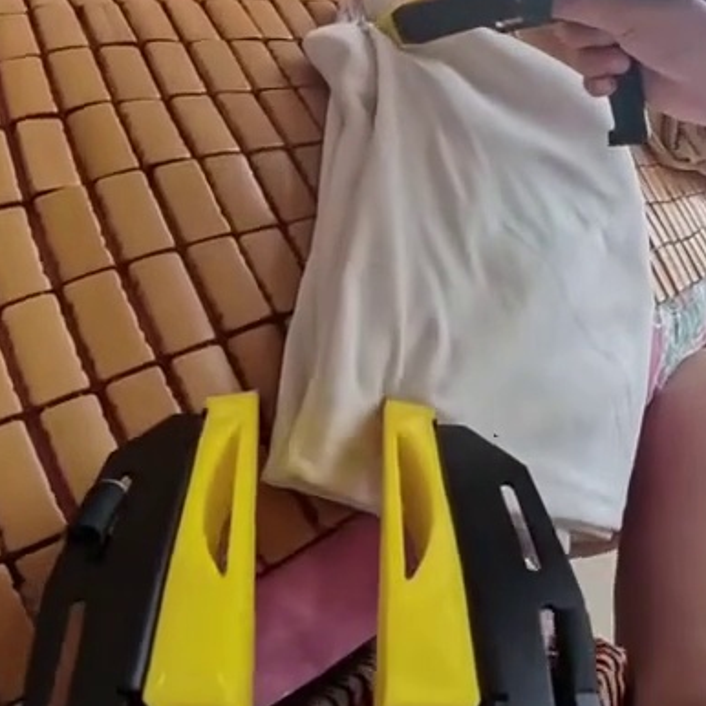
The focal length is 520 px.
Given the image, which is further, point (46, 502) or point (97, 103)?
point (97, 103)

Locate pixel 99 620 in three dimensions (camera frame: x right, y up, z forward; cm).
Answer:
(-3.8, -3.9, 6.4)

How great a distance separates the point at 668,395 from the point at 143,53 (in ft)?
1.478

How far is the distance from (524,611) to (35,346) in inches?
6.42

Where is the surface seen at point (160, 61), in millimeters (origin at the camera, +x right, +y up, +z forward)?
(-90, 141, 216)

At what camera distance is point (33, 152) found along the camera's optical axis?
0.569ft

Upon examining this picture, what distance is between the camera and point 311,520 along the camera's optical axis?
18.6 cm

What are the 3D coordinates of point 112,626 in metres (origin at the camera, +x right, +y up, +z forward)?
(-0.035, -0.040, 0.064)

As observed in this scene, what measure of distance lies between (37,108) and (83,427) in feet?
0.451

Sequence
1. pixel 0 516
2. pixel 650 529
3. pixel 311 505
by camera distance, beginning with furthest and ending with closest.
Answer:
pixel 650 529
pixel 311 505
pixel 0 516

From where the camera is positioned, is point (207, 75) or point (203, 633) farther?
point (207, 75)

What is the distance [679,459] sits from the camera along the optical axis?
0.351 metres

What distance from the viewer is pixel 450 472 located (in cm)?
9.8

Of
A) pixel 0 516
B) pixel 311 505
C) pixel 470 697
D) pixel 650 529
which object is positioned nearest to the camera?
pixel 470 697

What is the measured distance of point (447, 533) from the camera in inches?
3.32

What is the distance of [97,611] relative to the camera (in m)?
0.066

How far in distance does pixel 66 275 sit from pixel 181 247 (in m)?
0.045

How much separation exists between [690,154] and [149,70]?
56.9 centimetres

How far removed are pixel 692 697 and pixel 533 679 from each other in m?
0.278

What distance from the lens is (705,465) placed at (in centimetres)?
33.2

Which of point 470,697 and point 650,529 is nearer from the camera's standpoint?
point 470,697

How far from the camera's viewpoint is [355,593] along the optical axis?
19.5 cm

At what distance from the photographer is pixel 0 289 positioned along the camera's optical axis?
0.505 ft
